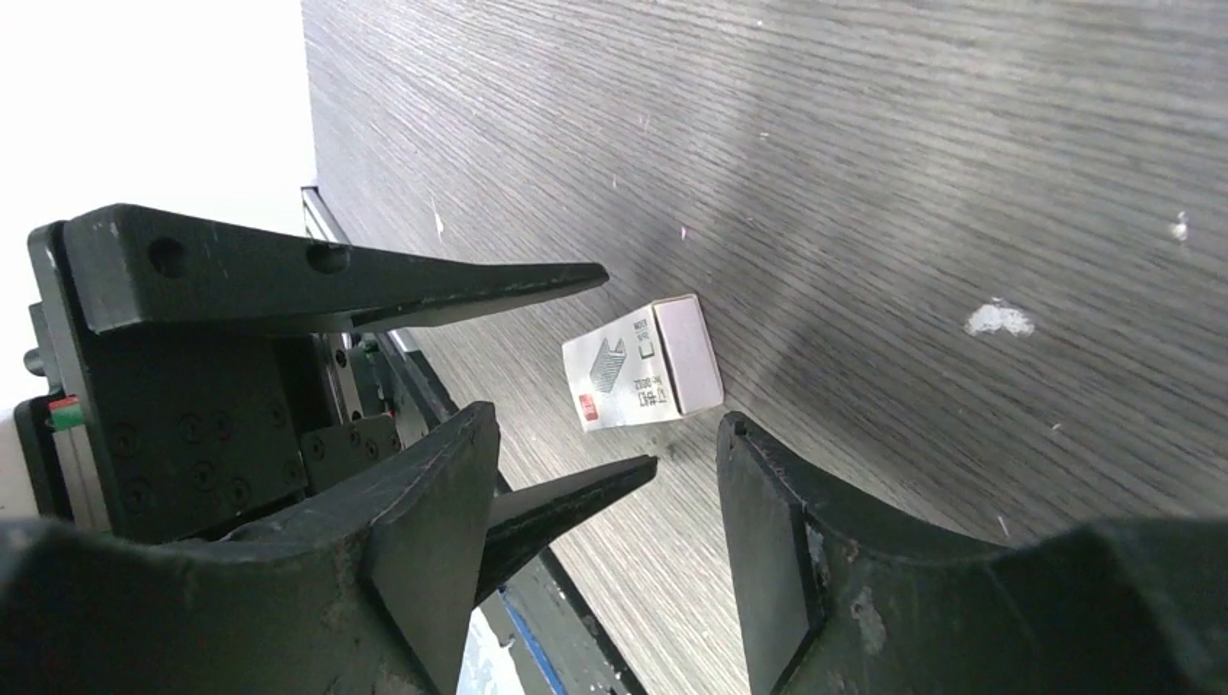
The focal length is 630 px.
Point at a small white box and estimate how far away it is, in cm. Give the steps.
Location: (642, 362)
Endpoints: (625, 316), (656, 420)
Span in the image = sqrt((656 - 625)^2 + (420 - 316)^2) = 109 px
True span: about 3.0 cm
Depth = focal length * true span / span in the image = 630 * 3.0 / 109 = 17.3 cm
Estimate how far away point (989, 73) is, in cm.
10.0
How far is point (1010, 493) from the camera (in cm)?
11.0
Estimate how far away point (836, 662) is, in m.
0.07
